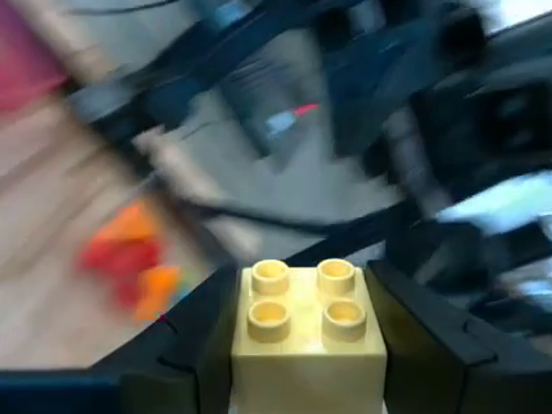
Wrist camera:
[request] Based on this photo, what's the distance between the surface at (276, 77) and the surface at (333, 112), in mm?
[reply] Roughly 1157 mm in a straight line.
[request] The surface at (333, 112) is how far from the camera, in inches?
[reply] Close to 8.3 in.
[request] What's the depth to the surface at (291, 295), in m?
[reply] Depth: 0.099 m.
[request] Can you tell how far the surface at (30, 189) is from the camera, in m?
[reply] Maybe 0.516 m.
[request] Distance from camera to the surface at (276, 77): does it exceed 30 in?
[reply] Yes.
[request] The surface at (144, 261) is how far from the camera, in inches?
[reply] I'd say 22.5 in.
